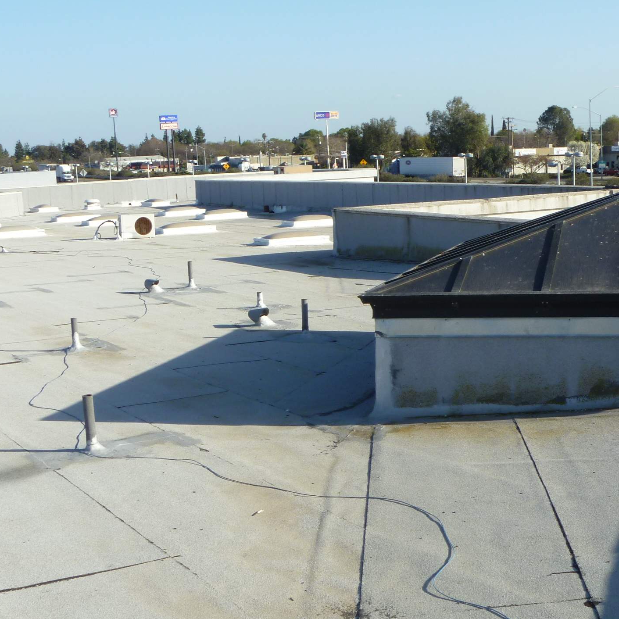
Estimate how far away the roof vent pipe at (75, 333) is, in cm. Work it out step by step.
Endpoints: (75, 317), (73, 352)
Physical size ≈ 33.0 cm
Size in the image = √((75 − 73)² + (352 − 317)²) = 35 px
Focal length ≈ 1140 px
Distance = focal length × physical size ÷ size in the image = 1140 × 33.0 ÷ 35 = 1074.9 cm
